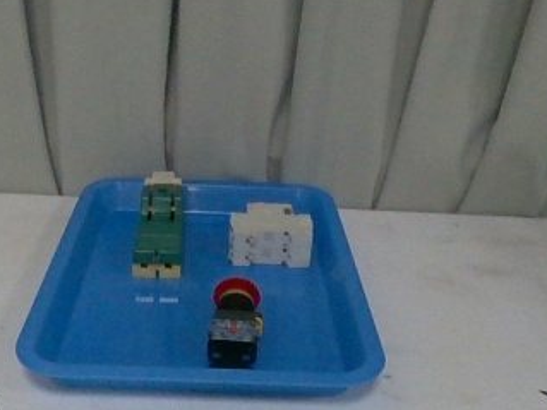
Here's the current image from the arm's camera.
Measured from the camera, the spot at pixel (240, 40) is 64.9 centimeters away.
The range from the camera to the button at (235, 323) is 50.0 centimeters.
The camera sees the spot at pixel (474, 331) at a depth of 57.9 centimeters.
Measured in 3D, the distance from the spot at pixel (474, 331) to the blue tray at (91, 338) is 31.4 centimeters.
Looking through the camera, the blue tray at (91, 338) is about 52.3 centimeters away.
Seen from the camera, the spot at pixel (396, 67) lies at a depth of 68.6 centimeters.
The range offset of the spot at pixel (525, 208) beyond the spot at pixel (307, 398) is 28.6 centimeters.
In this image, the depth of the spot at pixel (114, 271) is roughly 61.2 centimeters.
